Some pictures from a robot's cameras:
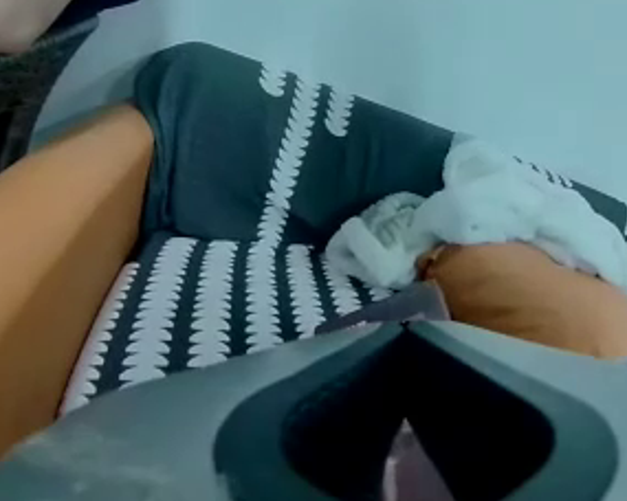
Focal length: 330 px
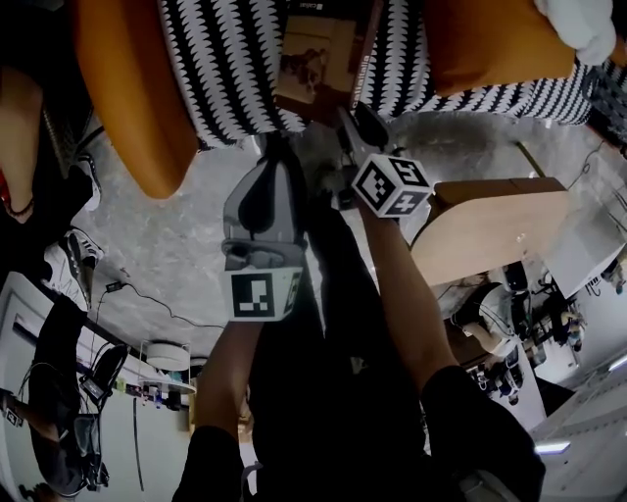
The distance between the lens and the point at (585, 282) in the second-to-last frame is 0.493 meters.
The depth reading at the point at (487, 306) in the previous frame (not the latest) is 0.453 meters.
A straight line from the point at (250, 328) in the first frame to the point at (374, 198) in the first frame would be 0.303 meters long.
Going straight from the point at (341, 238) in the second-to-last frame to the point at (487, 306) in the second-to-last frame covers 0.258 meters.
